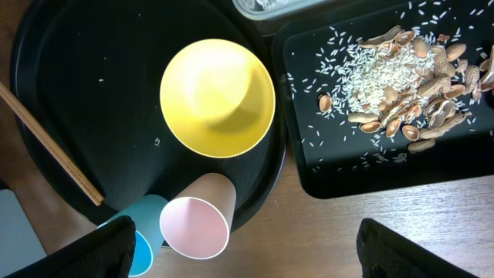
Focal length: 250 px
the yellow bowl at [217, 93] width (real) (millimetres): 127
